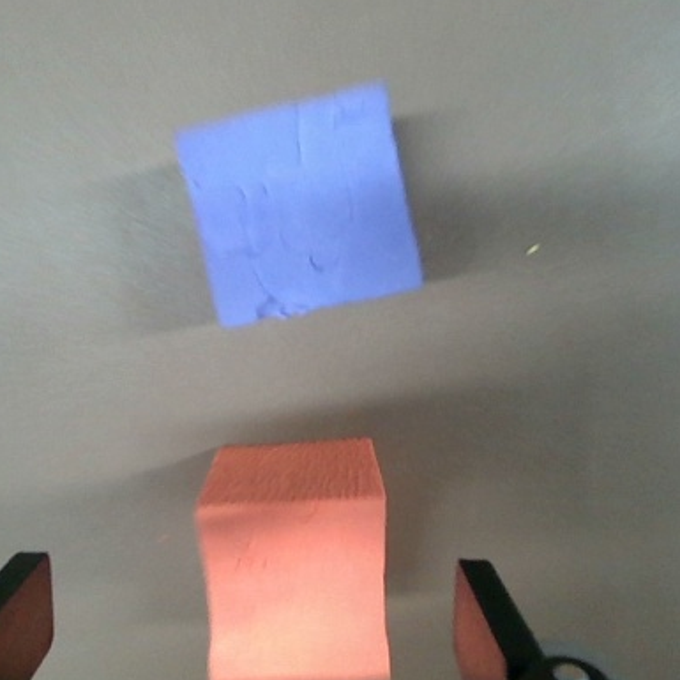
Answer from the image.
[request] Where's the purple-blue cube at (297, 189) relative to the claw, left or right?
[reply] With the gripper as reference, the purple-blue cube at (297, 189) sits to the right.
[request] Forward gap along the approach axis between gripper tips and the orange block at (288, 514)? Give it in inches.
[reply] The approach depth from the fingertips to the orange block at (288, 514) is about 1.6 in.
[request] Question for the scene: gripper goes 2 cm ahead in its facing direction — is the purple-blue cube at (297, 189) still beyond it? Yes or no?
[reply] yes
